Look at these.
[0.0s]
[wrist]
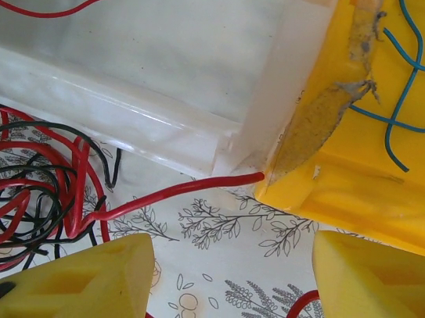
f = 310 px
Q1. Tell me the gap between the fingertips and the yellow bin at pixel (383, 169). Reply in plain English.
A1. My estimate: 0.080 metres.

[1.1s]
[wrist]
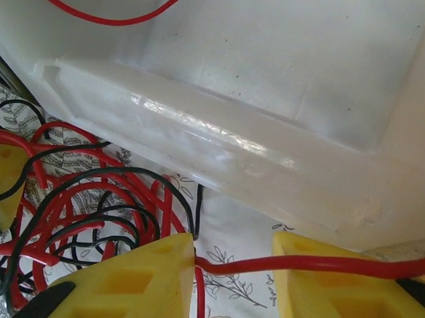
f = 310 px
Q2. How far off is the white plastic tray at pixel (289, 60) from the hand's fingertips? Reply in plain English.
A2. It's 0.067 metres.

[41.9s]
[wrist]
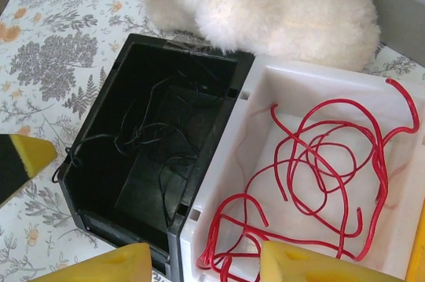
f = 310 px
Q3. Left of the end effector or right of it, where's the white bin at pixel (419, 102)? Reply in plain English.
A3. The answer is right.

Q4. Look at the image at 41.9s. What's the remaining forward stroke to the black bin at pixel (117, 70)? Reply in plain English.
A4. 0.196 metres.

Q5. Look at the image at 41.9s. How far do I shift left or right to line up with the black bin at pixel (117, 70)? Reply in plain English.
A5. Probably 0.072 metres to the left.

